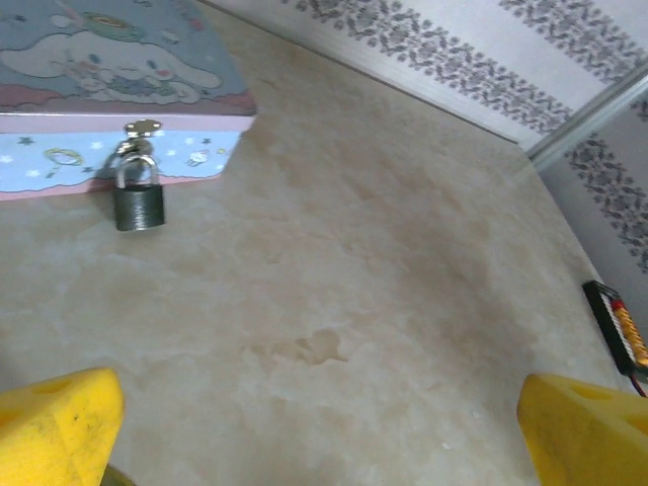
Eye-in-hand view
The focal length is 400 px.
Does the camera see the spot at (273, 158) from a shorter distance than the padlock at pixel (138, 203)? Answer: Nope.
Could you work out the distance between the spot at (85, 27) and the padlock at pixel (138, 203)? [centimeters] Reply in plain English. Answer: The distance separating the spot at (85, 27) and the padlock at pixel (138, 203) is roughly 11.3cm.
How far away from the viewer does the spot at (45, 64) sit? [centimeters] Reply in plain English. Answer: From the viewpoint of this photo, the spot at (45, 64) is 21.6cm away.
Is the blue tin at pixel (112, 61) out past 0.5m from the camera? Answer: Nope.
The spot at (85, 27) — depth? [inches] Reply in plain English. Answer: The camera sees the spot at (85, 27) at a depth of 9.7in.
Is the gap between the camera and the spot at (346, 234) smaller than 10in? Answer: Nope.
